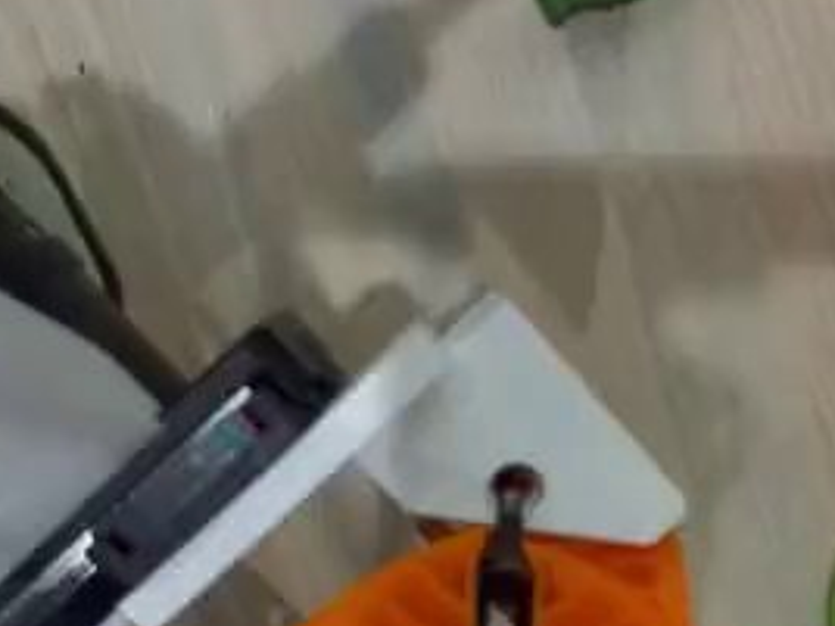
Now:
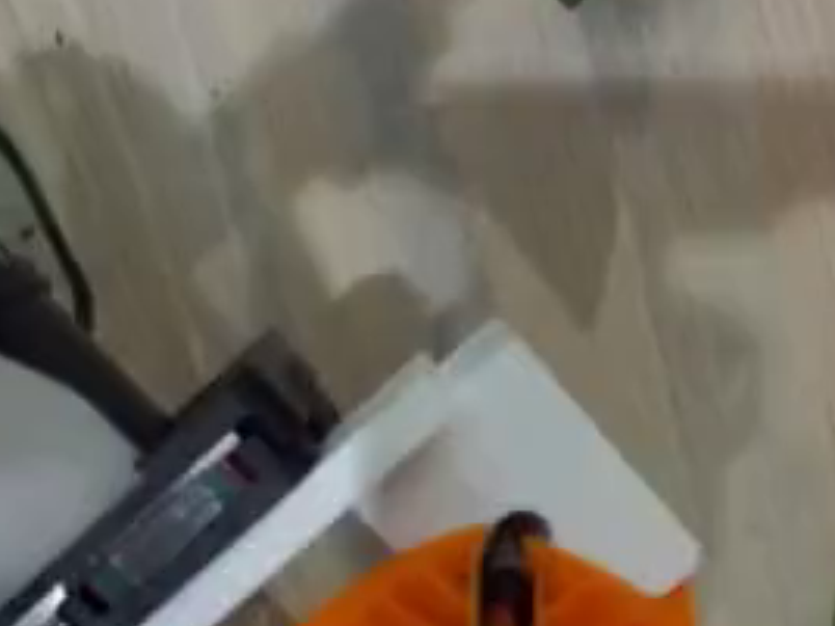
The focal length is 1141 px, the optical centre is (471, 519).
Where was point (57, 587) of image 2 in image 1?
[86, 533]
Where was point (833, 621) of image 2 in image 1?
[826, 599]
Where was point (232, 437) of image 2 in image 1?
[245, 391]
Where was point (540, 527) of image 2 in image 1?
[535, 483]
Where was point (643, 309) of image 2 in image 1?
[633, 307]
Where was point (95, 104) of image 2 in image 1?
[115, 128]
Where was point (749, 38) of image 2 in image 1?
[723, 50]
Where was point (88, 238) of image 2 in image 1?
[110, 253]
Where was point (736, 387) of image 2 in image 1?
[724, 379]
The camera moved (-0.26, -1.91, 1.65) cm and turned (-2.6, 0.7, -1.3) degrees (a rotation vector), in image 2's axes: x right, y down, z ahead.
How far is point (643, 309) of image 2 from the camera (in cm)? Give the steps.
Match in image 1: (633, 307)
Lens distortion: small
With the camera's turn undone = (633, 307) rotated by (2.6, -0.7, 1.3) degrees = (626, 257)
Disparity in y = 257 − 309 = -52 px
Pixels from centre = 257 − 519 = -262 px
Depth = (focal length × move down − pixels from centre × move ahead) ÷ disparity = (1141 × (-1.91) − (-262) × 1.65) ÷ (-52) = (-2179.31 − (-432.3)) ÷ (-52) = -1747.01 ÷ (-52) = 33.6 cm
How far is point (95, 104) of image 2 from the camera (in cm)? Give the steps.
Match in image 1: (115, 128)
Lens distortion: small
With the camera's turn undone = (115, 128) rotated by (2.6, -0.7, 1.3) degrees = (103, 59)
Disparity in y = 59 − 104 = -45 px
Pixels from centre = 59 − 519 = -460 px
Depth = (focal length × move down − pixels from centre × move ahead) ÷ disparity = (1141 × (-1.91) − (-460) × 1.65) ÷ (-45) = (-2179.31 − (-759)) ÷ (-45) = -1420.31 ÷ (-45) = 31.6 cm
